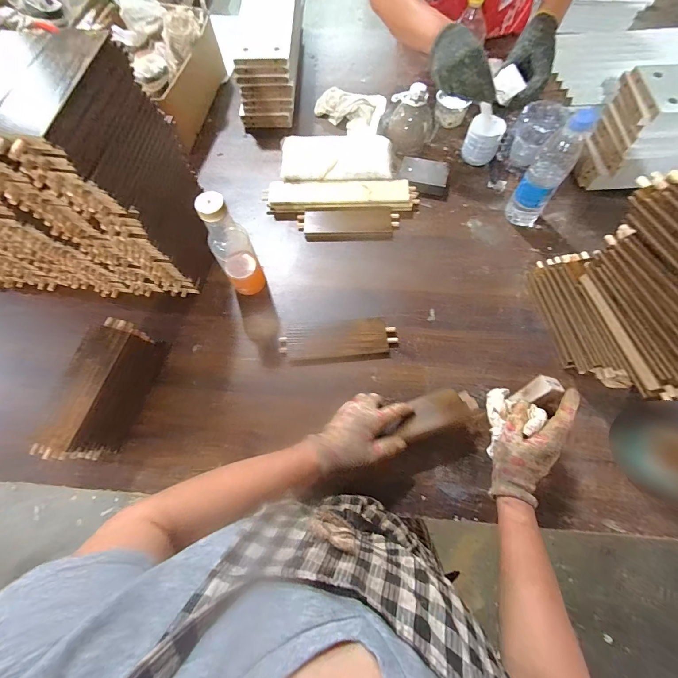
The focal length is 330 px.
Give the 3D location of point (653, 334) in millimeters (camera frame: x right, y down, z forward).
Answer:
(394, -5, 411)

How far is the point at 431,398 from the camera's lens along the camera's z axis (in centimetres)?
51.7

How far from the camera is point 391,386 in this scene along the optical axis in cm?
55.9

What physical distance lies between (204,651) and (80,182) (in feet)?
1.526

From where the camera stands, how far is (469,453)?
52.2 cm

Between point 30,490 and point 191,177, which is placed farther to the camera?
point 30,490

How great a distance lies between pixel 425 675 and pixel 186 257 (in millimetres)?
638

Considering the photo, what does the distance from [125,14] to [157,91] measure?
0.259 m

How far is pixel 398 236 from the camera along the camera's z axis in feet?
2.192

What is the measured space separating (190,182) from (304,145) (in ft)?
0.841

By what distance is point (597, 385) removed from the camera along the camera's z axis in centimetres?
55.8

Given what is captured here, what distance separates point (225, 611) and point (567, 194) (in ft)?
2.875

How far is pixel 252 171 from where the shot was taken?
739 mm

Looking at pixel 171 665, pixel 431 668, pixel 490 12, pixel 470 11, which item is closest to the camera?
pixel 171 665

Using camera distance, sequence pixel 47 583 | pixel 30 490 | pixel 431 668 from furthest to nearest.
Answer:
pixel 30 490, pixel 47 583, pixel 431 668

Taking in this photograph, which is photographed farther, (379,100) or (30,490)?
(30,490)

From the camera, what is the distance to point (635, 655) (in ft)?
3.308

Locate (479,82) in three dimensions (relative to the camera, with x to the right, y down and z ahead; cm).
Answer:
(24.7, -45.1, 57.7)

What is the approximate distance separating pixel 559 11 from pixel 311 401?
925mm

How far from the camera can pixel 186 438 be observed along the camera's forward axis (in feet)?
1.734

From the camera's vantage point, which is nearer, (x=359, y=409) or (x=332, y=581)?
(x=332, y=581)

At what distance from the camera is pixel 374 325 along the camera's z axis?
58.8 cm

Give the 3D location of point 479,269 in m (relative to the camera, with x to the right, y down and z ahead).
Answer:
(0.271, -0.134, 0.631)
